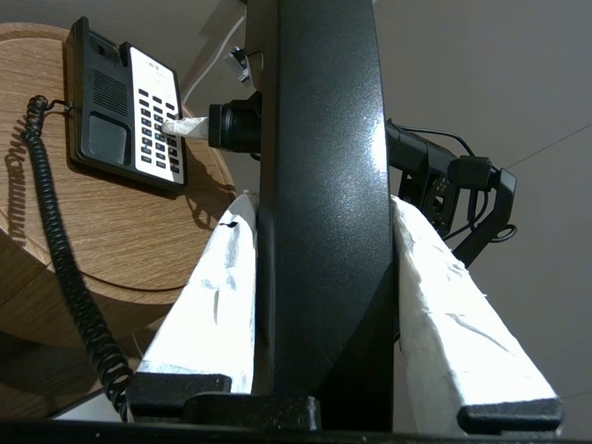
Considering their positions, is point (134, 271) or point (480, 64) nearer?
point (134, 271)

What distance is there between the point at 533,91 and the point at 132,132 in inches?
28.82

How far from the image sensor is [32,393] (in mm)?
834

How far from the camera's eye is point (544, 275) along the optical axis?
32.27 inches

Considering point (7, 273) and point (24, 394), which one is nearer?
point (7, 273)

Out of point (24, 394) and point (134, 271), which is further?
point (24, 394)

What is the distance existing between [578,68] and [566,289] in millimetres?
424

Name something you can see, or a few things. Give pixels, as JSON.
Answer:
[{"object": "phone handset", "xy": [326, 203]}]

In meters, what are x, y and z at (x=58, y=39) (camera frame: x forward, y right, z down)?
(0.516, -0.313, -0.240)

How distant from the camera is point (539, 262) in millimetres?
821

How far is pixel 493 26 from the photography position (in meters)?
0.79

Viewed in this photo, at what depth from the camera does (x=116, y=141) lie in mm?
477

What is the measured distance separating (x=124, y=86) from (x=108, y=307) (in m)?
0.29

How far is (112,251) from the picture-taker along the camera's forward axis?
44.3cm

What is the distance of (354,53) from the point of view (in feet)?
0.39

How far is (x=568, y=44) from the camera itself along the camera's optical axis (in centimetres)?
74.0

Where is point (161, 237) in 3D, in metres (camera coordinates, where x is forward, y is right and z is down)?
(0.504, -0.171, 0.019)

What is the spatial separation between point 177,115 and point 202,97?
1.477 feet
